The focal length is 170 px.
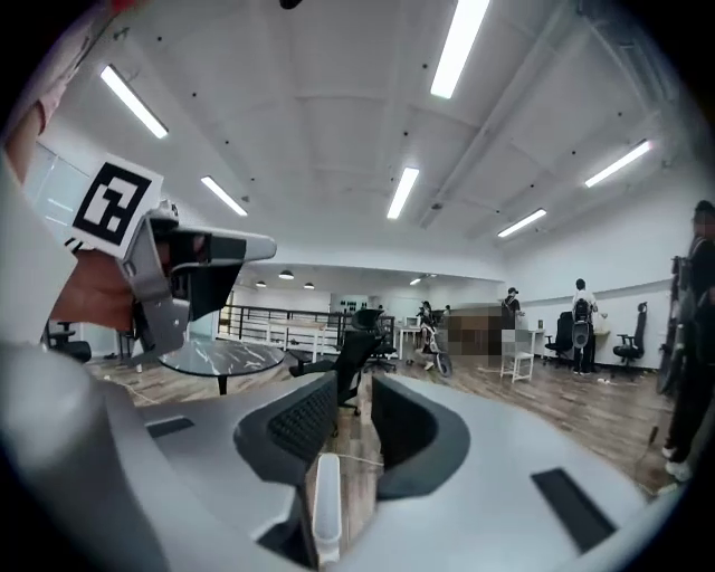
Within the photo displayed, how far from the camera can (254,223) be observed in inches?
158.07

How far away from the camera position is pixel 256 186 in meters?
3.096

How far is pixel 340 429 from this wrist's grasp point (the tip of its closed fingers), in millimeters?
1593

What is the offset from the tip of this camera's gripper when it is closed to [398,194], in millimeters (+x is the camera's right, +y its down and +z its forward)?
(620, -1471, 2167)

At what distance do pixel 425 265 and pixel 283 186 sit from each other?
3824 millimetres

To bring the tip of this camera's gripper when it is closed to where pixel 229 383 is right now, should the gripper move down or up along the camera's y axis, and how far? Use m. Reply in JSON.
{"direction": "down", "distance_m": 1.119}

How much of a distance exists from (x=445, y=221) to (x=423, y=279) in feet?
6.836

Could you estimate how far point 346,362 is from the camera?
4.066ft

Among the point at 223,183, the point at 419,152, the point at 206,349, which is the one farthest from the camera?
the point at 223,183

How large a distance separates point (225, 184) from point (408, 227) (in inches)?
173.29

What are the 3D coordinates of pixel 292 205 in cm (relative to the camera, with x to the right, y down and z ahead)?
(-166.3, -217.9, 388.1)

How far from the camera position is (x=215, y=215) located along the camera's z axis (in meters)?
3.214

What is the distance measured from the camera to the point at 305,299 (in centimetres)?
509.7

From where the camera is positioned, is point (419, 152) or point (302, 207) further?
point (302, 207)

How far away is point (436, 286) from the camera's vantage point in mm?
5344

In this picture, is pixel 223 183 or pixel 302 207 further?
pixel 302 207

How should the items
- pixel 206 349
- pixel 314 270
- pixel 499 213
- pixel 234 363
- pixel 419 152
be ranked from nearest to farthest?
pixel 234 363, pixel 206 349, pixel 419 152, pixel 499 213, pixel 314 270

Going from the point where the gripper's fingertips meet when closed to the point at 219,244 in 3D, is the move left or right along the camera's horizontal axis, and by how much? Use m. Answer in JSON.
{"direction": "left", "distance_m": 0.115}

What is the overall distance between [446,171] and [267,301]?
5.738 meters

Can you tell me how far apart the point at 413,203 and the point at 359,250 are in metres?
1.698

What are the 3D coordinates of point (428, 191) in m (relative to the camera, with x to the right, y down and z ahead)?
(1.475, -2.039, 3.038)

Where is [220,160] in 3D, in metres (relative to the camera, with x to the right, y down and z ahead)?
(-2.431, -2.314, 2.044)

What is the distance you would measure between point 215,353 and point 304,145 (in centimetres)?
316.8

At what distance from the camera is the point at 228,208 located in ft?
11.031

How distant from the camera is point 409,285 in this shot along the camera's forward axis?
533.6 cm

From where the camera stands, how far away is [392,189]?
3.164 meters

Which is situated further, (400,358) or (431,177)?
(400,358)
